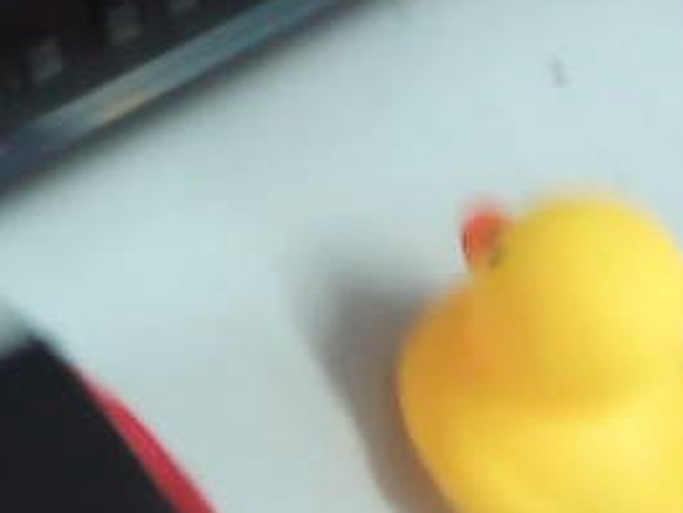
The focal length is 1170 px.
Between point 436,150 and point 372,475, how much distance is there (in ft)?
0.199

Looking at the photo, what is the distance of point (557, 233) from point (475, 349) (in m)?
0.019

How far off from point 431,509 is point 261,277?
0.139 ft

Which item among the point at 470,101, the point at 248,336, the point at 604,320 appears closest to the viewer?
the point at 604,320

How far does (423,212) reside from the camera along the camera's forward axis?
192 millimetres

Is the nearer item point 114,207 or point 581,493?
point 581,493

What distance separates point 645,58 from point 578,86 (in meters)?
0.018

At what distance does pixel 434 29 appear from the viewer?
214 millimetres

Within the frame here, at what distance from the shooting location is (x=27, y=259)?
16.5 cm

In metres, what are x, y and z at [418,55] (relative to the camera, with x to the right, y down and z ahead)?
(0.013, -0.035, 0.209)

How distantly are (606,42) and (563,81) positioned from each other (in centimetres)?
1.5

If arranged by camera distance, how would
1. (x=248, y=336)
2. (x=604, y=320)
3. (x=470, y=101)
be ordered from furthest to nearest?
(x=470, y=101) → (x=248, y=336) → (x=604, y=320)

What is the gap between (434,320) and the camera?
16.7 cm

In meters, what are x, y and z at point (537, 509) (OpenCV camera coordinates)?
(0.025, 0.033, 0.153)

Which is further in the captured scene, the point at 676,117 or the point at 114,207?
the point at 676,117

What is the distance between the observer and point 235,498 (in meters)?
0.157

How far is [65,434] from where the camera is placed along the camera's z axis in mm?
104

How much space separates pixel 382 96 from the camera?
202 millimetres

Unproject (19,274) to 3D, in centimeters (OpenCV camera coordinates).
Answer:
(-4.6, 0.2, 16.3)

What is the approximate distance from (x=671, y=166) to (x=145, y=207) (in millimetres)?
97

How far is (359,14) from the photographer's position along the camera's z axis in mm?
209

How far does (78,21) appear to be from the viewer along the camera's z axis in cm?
15.0

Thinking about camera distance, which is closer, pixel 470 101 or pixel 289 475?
pixel 289 475
